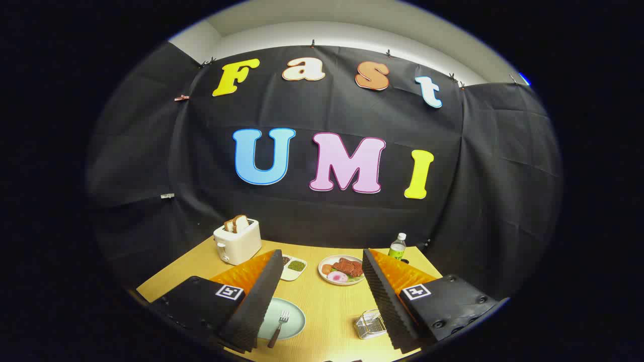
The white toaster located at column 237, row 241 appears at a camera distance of 526 millimetres.
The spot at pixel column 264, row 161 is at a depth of 723 millimetres.
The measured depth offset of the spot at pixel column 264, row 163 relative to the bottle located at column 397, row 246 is 210 millimetres.
